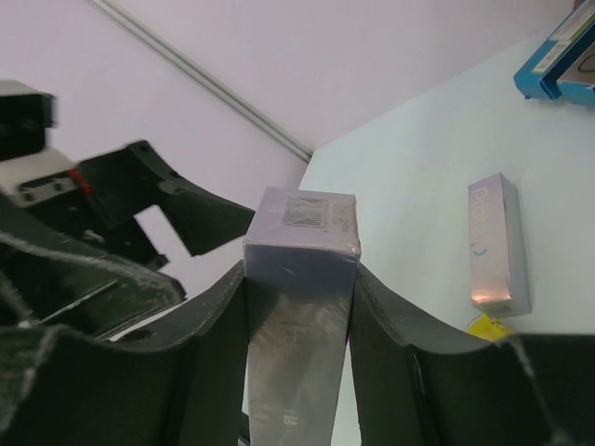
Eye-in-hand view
Q1. Could you check if pixel [470, 310] is closer to the camera than 7in?
A1. Nope

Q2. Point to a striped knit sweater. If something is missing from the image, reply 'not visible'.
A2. not visible

